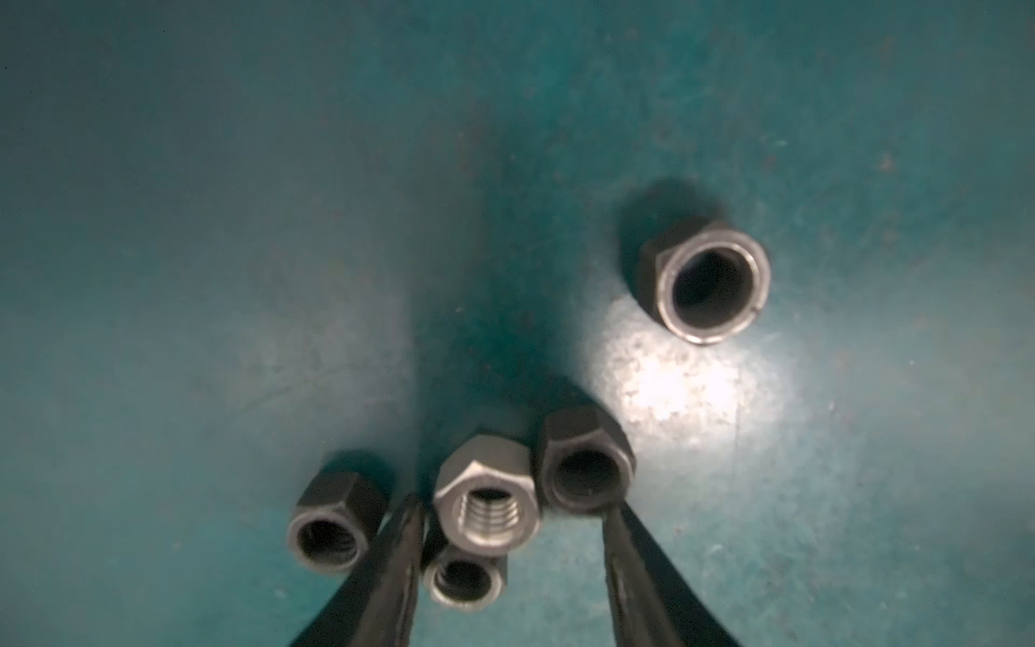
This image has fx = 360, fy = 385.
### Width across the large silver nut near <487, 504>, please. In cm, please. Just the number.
2.4

